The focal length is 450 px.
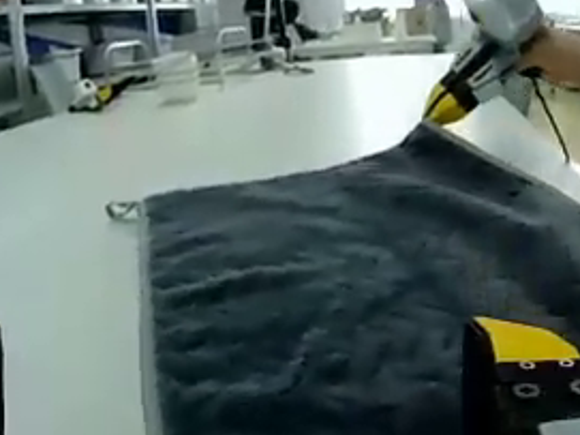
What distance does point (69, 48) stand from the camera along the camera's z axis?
3.245 meters

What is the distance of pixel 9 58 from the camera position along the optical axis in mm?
2431

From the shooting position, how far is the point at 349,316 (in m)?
0.249

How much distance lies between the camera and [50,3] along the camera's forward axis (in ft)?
8.093

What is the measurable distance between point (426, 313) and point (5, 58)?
3.077m

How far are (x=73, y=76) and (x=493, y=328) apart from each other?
3223 millimetres

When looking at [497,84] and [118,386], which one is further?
[497,84]

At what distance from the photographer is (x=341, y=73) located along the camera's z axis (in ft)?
4.421

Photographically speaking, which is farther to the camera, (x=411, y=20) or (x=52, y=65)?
(x=411, y=20)

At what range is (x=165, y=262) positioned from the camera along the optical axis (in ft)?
1.067

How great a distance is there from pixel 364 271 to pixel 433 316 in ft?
0.206

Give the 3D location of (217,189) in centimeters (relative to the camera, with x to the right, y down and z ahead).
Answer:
(-7.3, -2.8, 45.1)

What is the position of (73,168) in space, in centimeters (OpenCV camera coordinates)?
(-31.8, -6.5, 61.2)

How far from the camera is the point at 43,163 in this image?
650 millimetres

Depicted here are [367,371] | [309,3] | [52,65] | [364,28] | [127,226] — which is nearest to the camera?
[367,371]

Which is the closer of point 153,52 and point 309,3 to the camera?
point 153,52

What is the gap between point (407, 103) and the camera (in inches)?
33.05

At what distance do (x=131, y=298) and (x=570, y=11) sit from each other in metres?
6.554

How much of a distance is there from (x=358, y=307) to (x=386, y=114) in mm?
576

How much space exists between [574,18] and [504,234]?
20.665ft

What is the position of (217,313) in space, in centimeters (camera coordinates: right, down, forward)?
(-4.1, 5.7, 26.0)

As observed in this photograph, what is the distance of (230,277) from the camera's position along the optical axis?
29.1 cm

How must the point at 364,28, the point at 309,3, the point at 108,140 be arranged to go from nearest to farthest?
the point at 108,140, the point at 364,28, the point at 309,3
